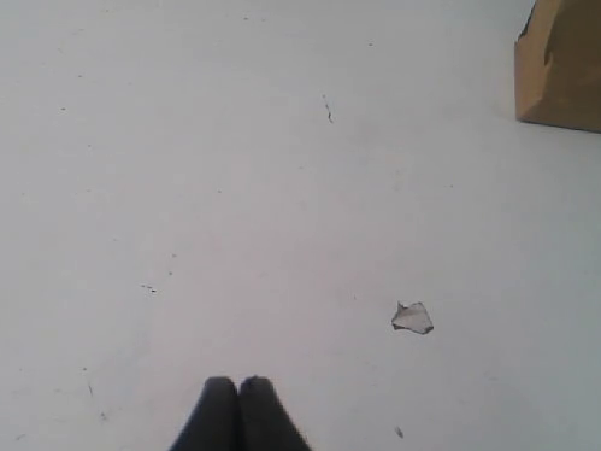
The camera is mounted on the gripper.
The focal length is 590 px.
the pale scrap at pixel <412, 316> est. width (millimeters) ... 19
